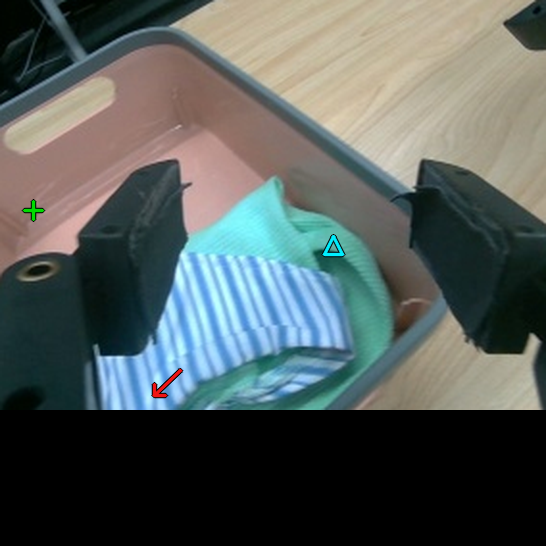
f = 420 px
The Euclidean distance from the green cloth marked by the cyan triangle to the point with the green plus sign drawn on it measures 22 centimetres.
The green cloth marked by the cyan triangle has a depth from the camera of 23 centimetres.
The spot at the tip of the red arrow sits 19 centimetres from the camera.
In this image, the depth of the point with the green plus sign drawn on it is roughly 31 centimetres.
